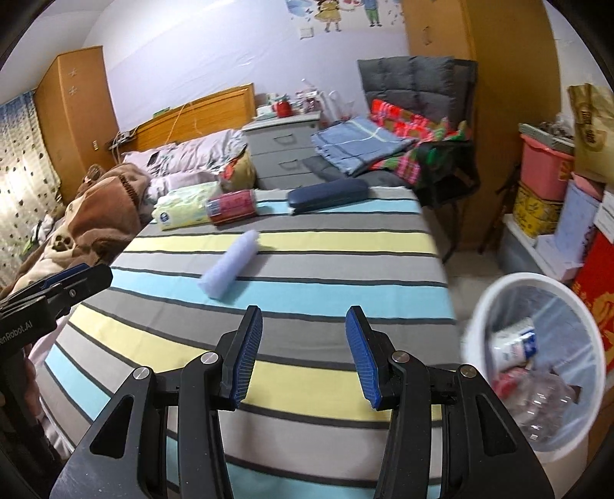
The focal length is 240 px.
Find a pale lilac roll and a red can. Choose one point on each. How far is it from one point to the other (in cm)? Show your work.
Pale lilac roll: pixel (228, 268), depth: about 27.5 cm
Red can: pixel (232, 206), depth: about 37.7 cm
Offset in the image plane: about 10.1 cm
Depth offset = 37.7 - 27.5 = 10.2 cm
Total distance = sqrt(offset in the image plane^2 + depth offset^2) = sqrt(10.1^2 + 10.2^2) = 14.4 cm
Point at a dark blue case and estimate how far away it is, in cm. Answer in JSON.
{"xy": [326, 195], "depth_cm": 38.4}
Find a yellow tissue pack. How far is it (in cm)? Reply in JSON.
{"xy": [184, 209], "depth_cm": 40.0}
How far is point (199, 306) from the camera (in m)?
0.26
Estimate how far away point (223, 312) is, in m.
0.25
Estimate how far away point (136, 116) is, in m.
1.41
